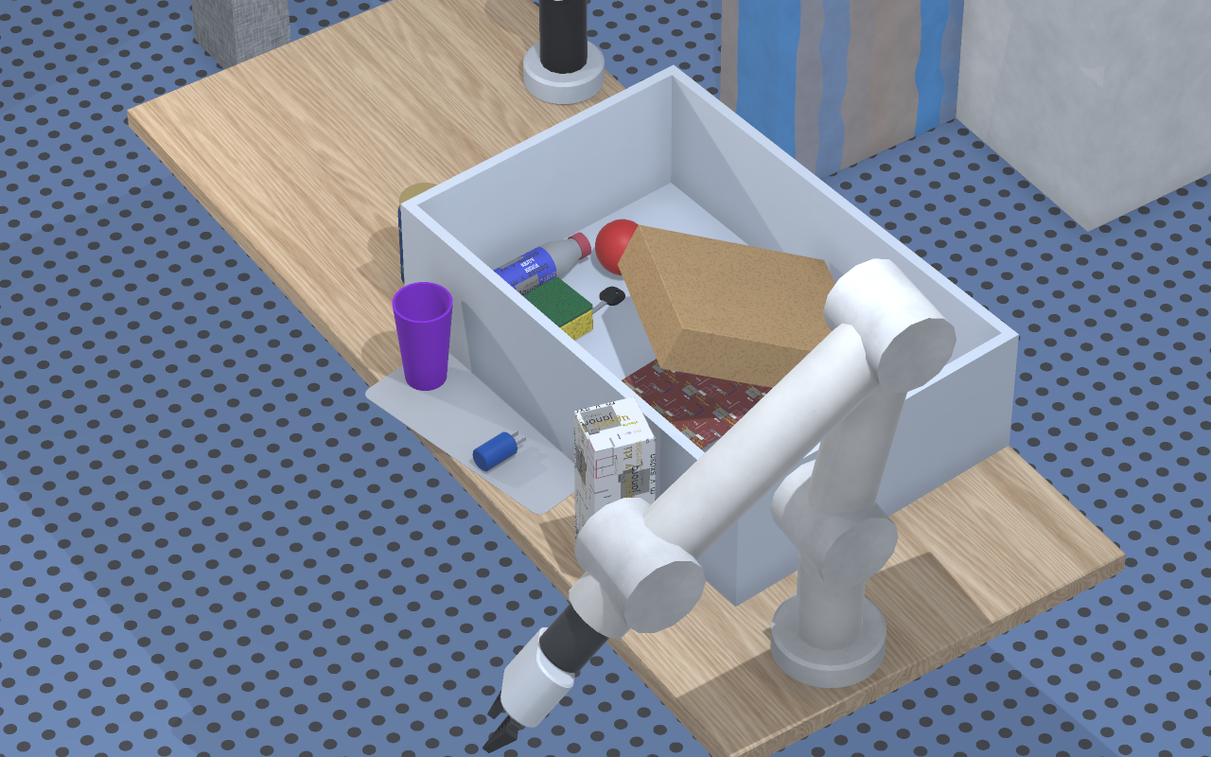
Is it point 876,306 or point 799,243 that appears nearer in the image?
point 876,306

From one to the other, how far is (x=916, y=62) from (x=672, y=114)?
1431mm

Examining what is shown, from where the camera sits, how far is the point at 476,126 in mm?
5058

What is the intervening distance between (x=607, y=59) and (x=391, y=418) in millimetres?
873

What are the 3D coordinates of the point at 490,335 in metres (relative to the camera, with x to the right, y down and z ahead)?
(-0.130, -0.049, 4.658)

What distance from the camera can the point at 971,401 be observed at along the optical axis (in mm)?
4546

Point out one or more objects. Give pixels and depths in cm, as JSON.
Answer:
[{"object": "bottle", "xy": [544, 263], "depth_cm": 481.2}, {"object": "cup", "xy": [424, 333], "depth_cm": 464.3}]

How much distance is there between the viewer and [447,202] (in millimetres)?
4725

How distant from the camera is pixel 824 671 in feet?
14.302

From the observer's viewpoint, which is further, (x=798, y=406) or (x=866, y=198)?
(x=866, y=198)

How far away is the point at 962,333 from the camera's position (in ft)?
15.086

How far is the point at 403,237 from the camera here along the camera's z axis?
4.727 meters

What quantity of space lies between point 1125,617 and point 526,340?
1366 millimetres

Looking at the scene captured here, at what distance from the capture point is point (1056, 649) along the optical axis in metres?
5.594

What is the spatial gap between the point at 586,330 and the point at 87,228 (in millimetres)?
1649

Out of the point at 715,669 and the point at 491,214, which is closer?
the point at 715,669

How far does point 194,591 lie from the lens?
5679 mm

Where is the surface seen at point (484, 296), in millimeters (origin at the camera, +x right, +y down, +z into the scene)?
(-135, -92, 4626)
